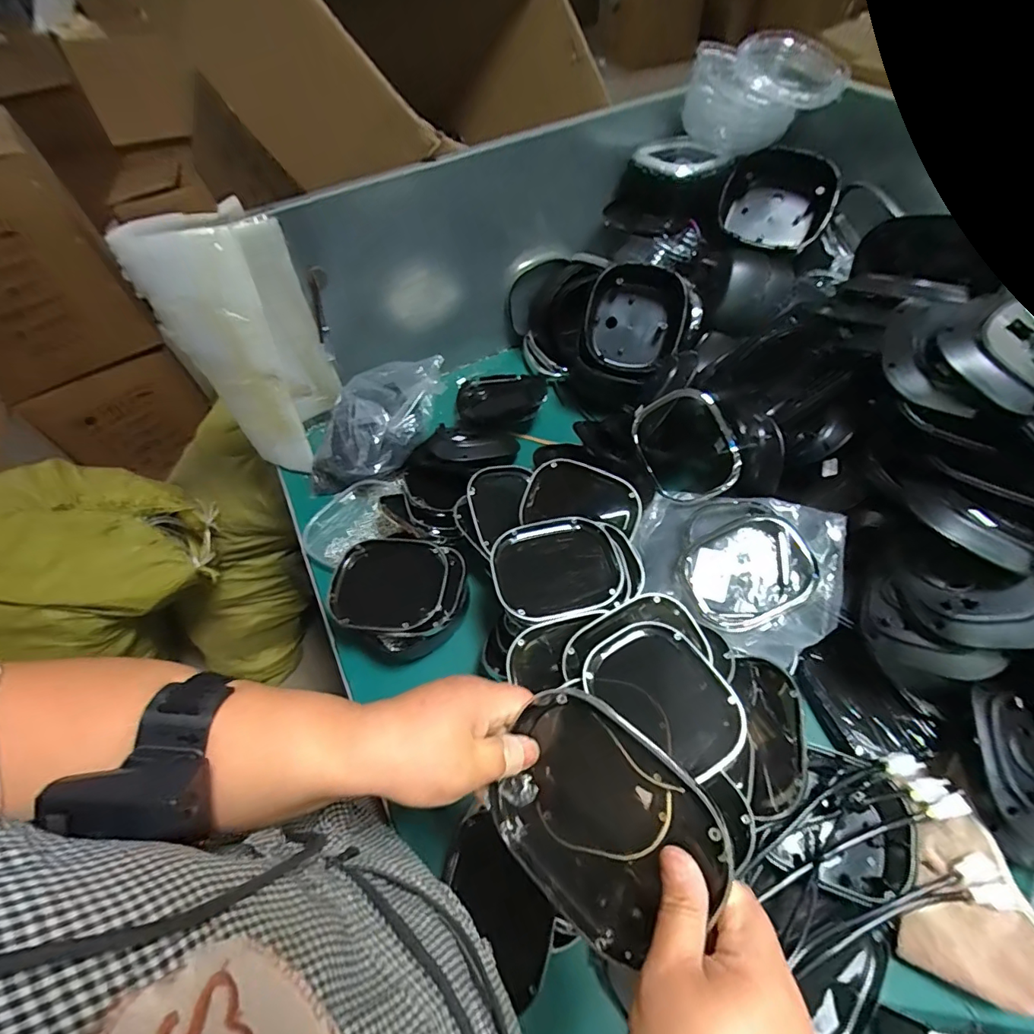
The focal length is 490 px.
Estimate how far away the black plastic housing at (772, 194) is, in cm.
71.4
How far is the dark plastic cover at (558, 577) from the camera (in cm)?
55.1
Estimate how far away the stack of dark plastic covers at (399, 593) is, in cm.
60.1
